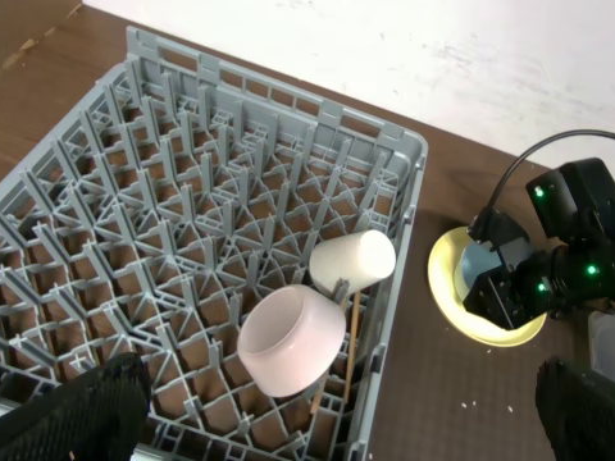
In this picture, how far from the camera is the spot at pixel 441,92? Answer in a sentence.
The spot at pixel 441,92 appears at a camera distance of 69.5 cm.
what's the real distance the spot at pixel 417,268 to the spot at pixel 76,99
Answer in a sentence.
The spot at pixel 417,268 and the spot at pixel 76,99 are 58.4 cm apart.
Which sits closer to the camera, the spot at pixel 417,268 or the spot at pixel 523,315, in this frame? Answer in a sentence.
Looking at the spot at pixel 417,268 and the spot at pixel 523,315, what sits nearer the lens is the spot at pixel 523,315.
What's the 3D distance the spot at pixel 177,363 to the spot at pixel 441,92? Answer in a sentence.
Measured point to point, the spot at pixel 177,363 and the spot at pixel 441,92 are 57.9 cm apart.
how far between the spot at pixel 605,402 and the spot at pixel 523,315
Answer in a sentence.
The distance of the spot at pixel 605,402 from the spot at pixel 523,315 is about 41.1 cm.
distance from camera to the spot at pixel 76,99? Answer in a sentence.
The distance between the lens and the spot at pixel 76,99 is 67.1 cm.
What distance separates the spot at pixel 177,363 from the camera? Answer in a sentence.
In camera coordinates, the spot at pixel 177,363 has a depth of 47.3 cm.
Would you say the spot at pixel 33,251 is behind the spot at pixel 605,402, depth-wise, from the camera's view? Yes or no?
yes
